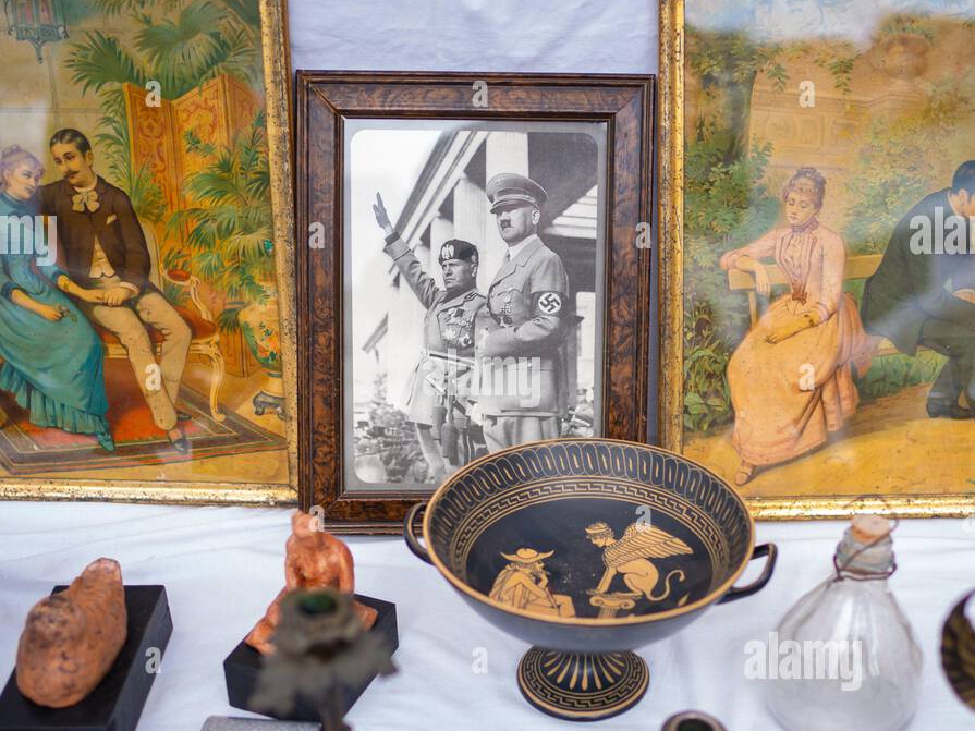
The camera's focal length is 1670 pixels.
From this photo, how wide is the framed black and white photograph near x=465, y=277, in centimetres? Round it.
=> 26
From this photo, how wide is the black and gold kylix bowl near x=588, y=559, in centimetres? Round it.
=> 24
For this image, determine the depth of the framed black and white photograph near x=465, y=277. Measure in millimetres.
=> 1213
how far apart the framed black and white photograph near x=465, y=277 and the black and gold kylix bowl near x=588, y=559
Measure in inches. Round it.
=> 9
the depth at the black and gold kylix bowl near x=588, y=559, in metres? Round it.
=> 1.15
